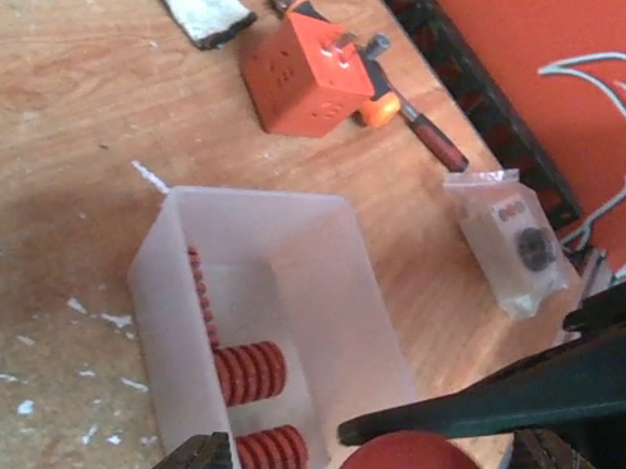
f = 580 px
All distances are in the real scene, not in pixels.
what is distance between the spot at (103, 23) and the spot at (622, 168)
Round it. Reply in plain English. The actual distance between the spot at (103, 23) and the spot at (622, 168) is close to 55 centimetres.
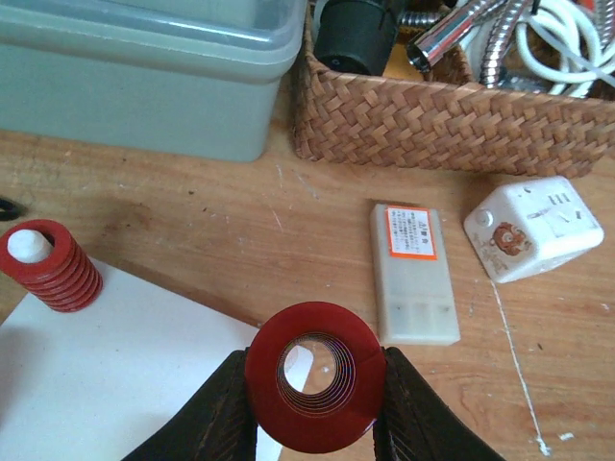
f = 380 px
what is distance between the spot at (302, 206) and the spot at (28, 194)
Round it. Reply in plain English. The actual distance between the spot at (302, 206) and the spot at (28, 194) is close to 18 centimetres.
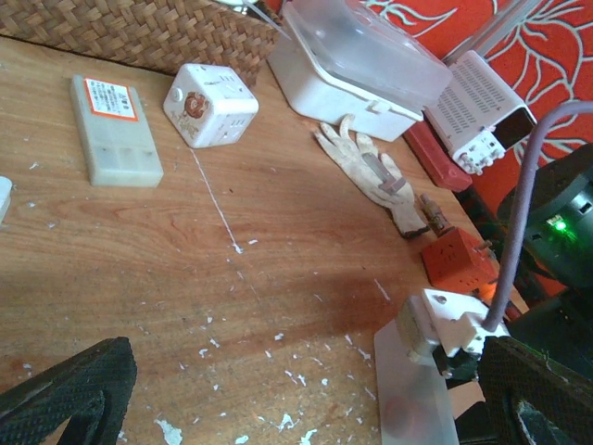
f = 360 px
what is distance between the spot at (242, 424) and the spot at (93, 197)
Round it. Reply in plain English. The actual distance between the spot at (242, 424) and the spot at (93, 197) is close to 18 centimetres.
